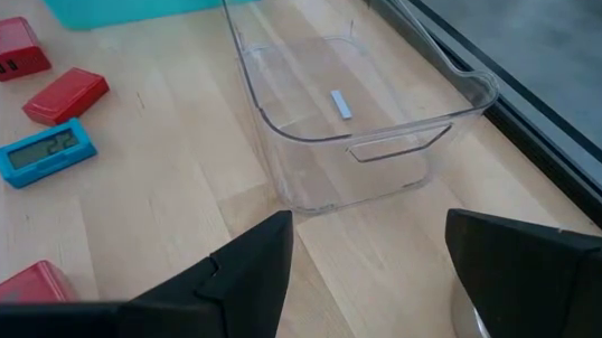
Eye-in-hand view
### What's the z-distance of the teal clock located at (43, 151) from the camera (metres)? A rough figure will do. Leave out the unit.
0.29

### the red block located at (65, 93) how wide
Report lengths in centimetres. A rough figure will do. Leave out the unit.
4

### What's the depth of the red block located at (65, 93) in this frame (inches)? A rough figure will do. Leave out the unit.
13

